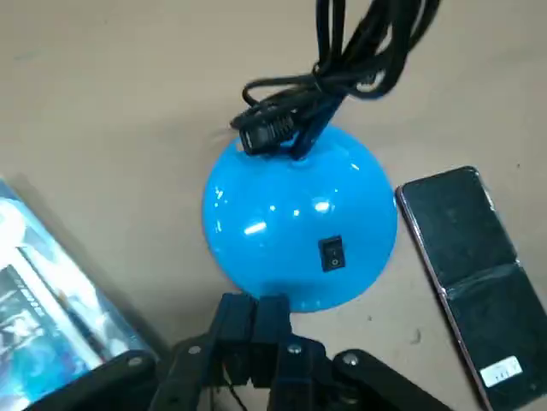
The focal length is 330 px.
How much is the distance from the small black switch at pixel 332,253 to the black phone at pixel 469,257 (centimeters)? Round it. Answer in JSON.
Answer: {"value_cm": 12}
